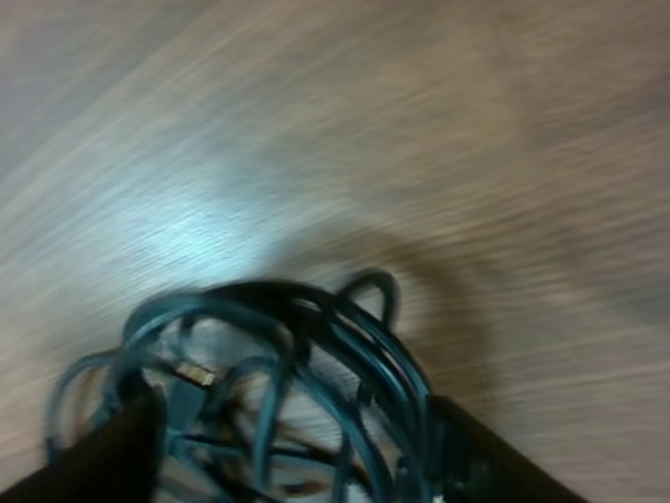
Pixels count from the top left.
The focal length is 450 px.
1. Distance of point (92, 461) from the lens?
6.1 cm.
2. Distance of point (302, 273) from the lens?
18.1 cm.
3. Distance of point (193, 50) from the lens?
18.0 cm.
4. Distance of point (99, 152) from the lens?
21.0 cm.
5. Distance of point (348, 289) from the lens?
17.1 cm.
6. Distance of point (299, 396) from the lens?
19.3 cm.
